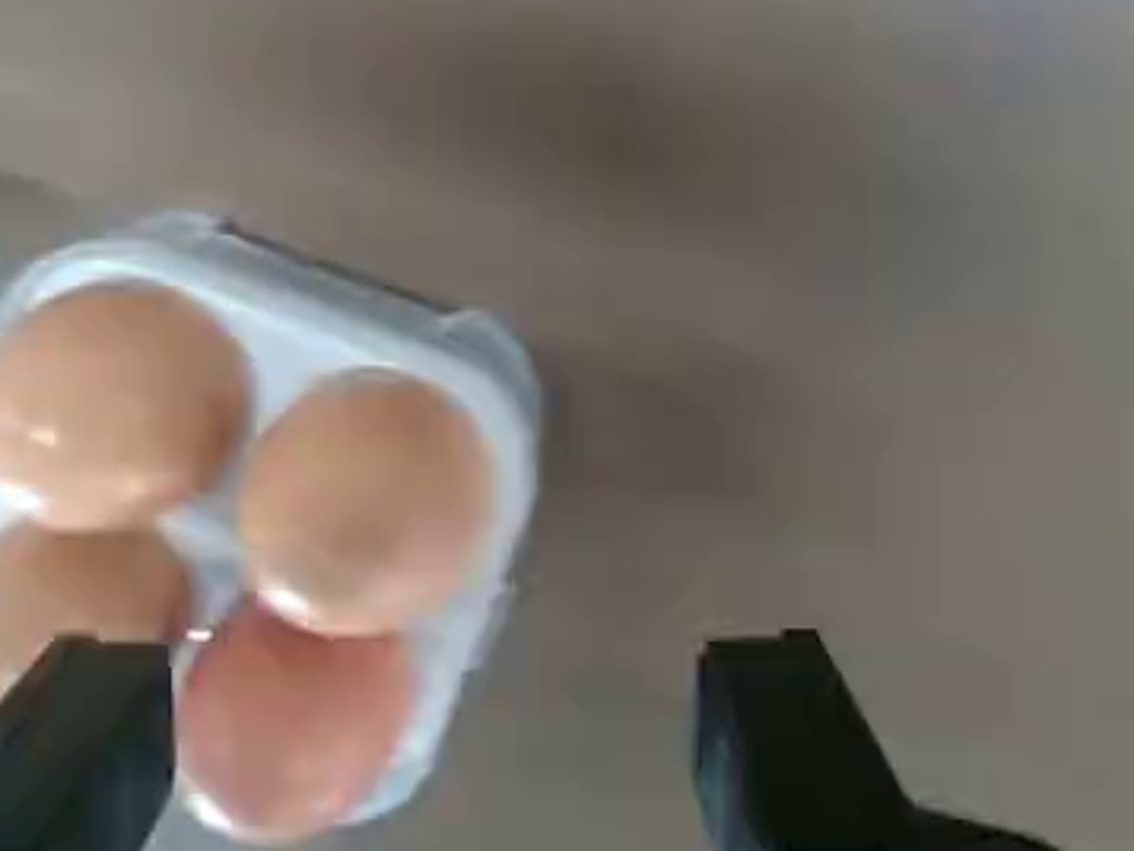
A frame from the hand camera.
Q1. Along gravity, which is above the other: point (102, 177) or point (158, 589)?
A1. point (158, 589)

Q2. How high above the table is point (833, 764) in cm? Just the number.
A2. 14.1

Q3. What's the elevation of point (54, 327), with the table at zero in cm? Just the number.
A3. 5.2

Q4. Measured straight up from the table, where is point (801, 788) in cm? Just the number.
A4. 14.5

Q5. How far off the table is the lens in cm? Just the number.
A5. 23.2

